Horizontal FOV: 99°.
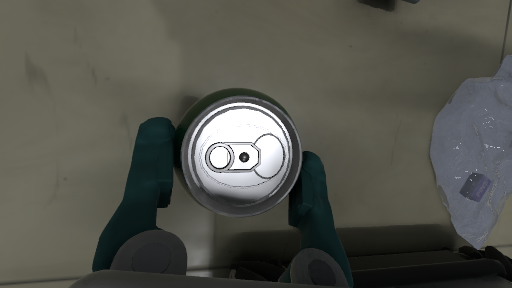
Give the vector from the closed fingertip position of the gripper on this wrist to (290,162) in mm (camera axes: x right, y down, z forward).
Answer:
(28, 5, -14)

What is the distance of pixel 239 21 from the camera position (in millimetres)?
258

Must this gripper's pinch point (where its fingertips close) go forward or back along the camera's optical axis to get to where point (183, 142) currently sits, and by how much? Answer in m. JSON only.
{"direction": "back", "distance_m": 0.032}

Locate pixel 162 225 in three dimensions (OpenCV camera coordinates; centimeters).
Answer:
(-11.1, 9.7, 26.2)

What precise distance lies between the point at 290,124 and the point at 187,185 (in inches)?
2.06

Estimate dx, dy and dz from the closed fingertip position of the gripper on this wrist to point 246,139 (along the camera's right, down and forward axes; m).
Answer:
(0.006, -0.006, -0.022)

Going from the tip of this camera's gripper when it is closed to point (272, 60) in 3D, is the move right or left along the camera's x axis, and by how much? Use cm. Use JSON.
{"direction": "right", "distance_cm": 3.1}

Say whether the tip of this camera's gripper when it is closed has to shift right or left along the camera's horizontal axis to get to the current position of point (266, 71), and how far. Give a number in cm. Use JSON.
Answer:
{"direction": "right", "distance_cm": 2.4}

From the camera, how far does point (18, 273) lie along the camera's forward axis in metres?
0.23

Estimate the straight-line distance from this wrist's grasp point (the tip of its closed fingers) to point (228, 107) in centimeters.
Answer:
3.1

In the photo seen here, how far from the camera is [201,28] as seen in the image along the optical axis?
25.0 cm

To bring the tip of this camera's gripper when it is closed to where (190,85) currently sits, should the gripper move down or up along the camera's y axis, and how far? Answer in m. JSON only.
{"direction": "up", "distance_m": 0.072}

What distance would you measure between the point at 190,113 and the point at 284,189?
0.185 ft

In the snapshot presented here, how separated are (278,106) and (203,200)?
56 millimetres

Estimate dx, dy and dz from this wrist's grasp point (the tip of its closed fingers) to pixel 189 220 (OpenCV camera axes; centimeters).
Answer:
(-7.0, 8.9, 14.5)

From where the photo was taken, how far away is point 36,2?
0.21 m

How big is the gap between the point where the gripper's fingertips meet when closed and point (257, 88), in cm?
16.5

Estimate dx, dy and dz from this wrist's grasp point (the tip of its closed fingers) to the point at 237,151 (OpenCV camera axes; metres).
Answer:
(0.003, -0.001, -0.024)

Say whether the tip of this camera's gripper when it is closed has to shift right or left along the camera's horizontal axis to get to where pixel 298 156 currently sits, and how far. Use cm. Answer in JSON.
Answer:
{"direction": "right", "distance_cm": 3.1}

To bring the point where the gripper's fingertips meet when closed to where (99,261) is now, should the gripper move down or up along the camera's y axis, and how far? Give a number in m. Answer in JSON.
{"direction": "down", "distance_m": 0.025}
